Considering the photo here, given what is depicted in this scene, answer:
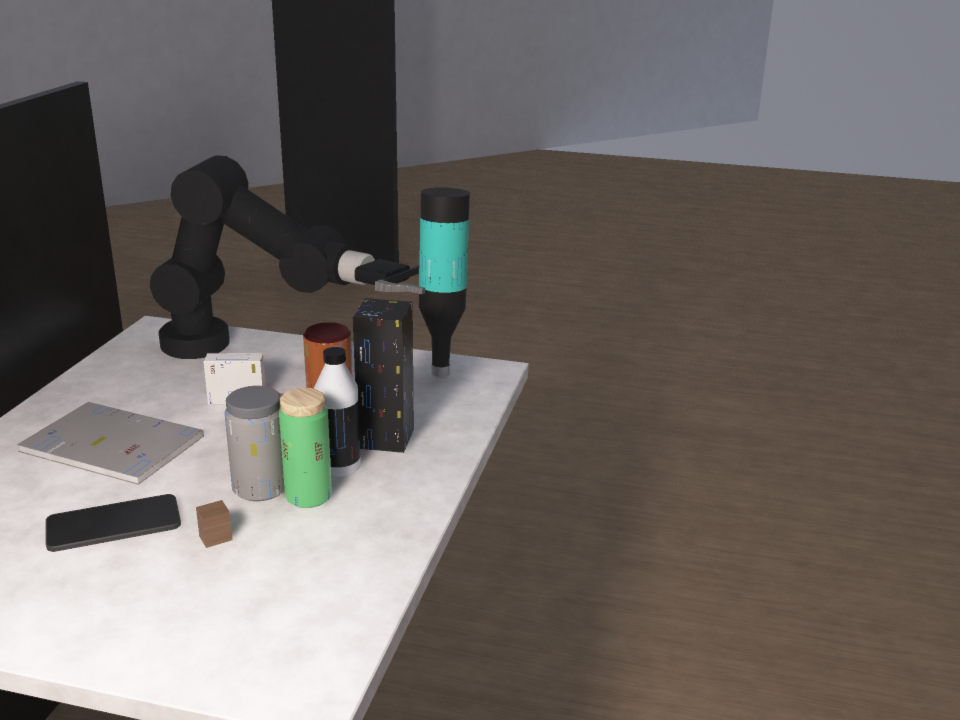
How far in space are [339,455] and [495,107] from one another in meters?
4.378

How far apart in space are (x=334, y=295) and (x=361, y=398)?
7.672 feet

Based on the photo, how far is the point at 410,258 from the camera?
4127 millimetres

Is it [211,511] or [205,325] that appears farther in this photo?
[205,325]

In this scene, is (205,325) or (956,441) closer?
(205,325)

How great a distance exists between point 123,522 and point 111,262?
2.444 ft

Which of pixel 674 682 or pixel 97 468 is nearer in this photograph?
pixel 97 468

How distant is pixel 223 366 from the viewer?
1588mm

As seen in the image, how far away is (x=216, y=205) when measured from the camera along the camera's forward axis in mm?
1635

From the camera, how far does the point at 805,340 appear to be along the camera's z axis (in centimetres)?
346.8

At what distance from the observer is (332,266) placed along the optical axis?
172.2 cm

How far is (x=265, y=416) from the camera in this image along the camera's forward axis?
1.323 m

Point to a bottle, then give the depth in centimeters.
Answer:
[340,412], 139.0 centimeters

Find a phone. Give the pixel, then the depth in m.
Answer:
(111, 522), 1.309 m

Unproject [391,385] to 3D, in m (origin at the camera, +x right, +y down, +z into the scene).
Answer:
(-0.124, 0.036, 1.449)

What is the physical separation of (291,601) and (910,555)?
170.2 cm

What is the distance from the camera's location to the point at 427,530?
1320 millimetres

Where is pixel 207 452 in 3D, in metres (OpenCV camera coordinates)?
(-0.390, 0.132, 1.485)

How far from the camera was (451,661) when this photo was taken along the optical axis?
203.5cm
